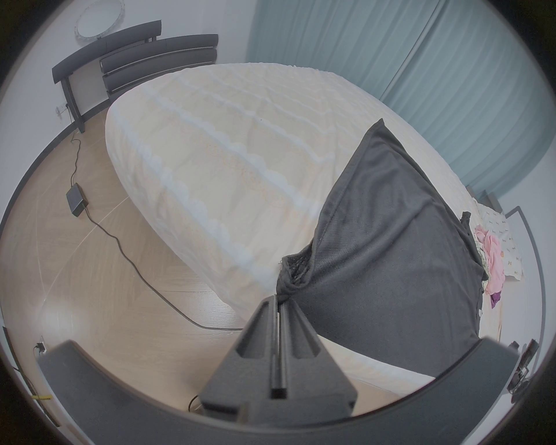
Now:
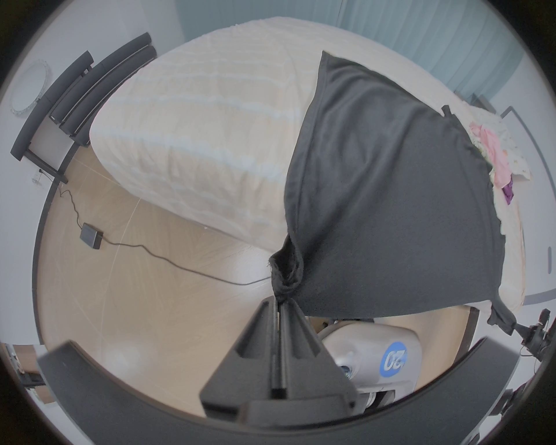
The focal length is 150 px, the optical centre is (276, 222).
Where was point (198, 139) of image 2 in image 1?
[197, 196]
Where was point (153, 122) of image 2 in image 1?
[161, 142]
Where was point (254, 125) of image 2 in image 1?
[267, 207]
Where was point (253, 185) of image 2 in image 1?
[240, 280]
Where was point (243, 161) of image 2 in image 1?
[238, 252]
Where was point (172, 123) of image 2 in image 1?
[179, 156]
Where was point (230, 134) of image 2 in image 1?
[235, 209]
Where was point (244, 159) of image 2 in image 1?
[240, 250]
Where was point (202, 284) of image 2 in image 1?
[160, 308]
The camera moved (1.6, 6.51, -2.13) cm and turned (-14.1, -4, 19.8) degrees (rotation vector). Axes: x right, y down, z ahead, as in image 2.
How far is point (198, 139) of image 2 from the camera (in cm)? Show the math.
In image 1: (197, 196)
Lens distortion: too large to triangulate
Depth ~ 14.8 cm
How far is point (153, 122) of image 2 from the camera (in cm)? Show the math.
In image 1: (161, 142)
Lens distortion: too large to triangulate
Depth ~ 15.1 cm
